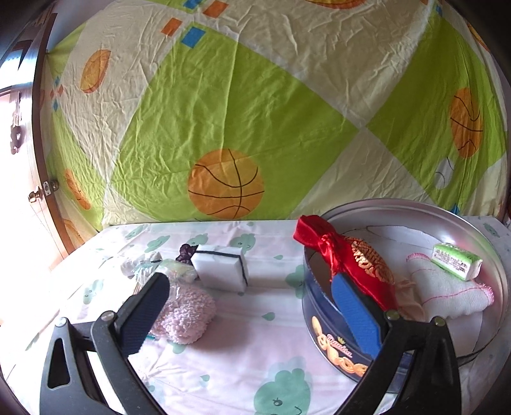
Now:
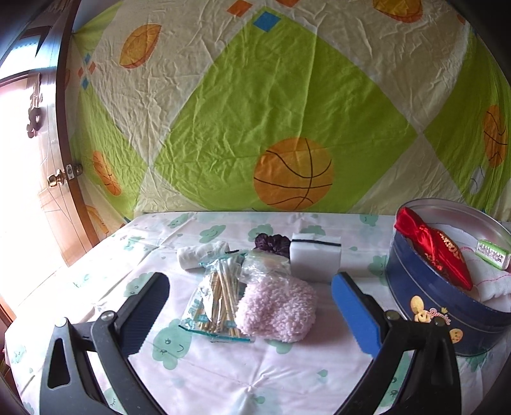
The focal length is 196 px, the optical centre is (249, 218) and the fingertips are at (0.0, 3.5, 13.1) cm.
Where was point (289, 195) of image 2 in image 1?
[224, 205]
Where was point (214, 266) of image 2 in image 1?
[139, 274]
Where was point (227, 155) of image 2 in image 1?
[164, 171]
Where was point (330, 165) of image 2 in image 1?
[257, 172]
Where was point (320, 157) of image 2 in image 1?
[245, 166]
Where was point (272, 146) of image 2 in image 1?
[199, 159]
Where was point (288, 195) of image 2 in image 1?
[222, 205]
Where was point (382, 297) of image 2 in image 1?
[292, 310]
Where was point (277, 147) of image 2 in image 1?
[204, 160]
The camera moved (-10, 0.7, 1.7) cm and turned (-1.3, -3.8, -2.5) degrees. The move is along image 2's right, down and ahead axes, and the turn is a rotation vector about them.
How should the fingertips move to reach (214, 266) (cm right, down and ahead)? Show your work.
Same point in image 1: (139, 274)
Lens distortion: too large to triangulate
Estimated depth ≈ 23.1 cm
Right of the camera ≈ -4.3 cm
Down from the camera ≈ 5.9 cm
Offset = (right, down, depth) - fingertips = (-4.3, 5.9, 23.1) - (0.0, 3.5, 13.1) = (-4.3, 2.4, 10.0) cm
Is that point where the fingertips would close? no
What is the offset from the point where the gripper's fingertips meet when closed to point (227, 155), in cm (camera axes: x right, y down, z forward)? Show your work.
Same point in image 1: (164, 171)
Lens distortion: too large to triangulate
Estimated depth ≈ 34.6 cm
Right of the camera ≈ -4.0 cm
Down from the camera ≈ -11.5 cm
Offset = (right, down, depth) - fingertips = (-4.0, -11.5, 34.6) - (0.0, 3.5, 13.1) = (-4.0, -15.0, 21.5) cm
Is that point where the fingertips would close? no
